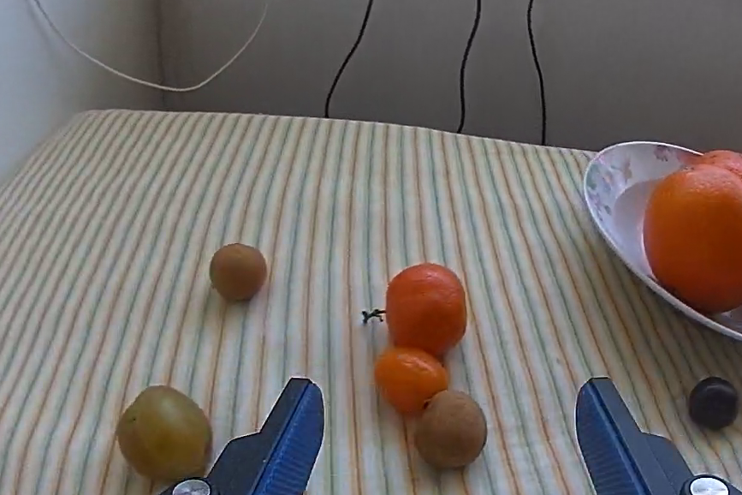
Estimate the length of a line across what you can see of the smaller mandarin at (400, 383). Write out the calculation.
True span ≈ 2.4 cm
Edges: (384, 400), (430, 354)
Span in the image = √((430 − 384)² + (400 − 354)²) = 65 px
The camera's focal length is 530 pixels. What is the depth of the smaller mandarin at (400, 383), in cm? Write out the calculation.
Depth = focal length × true span / span in the image = 530 × 2.4 / 65 = 19.6 cm
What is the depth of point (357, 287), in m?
0.24
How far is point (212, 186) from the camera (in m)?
0.27
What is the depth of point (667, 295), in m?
0.21
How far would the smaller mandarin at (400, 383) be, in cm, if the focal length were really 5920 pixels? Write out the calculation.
Depth = focal length × true span / span in the image = 5920 × 2.4 / 65 = 218.6 cm
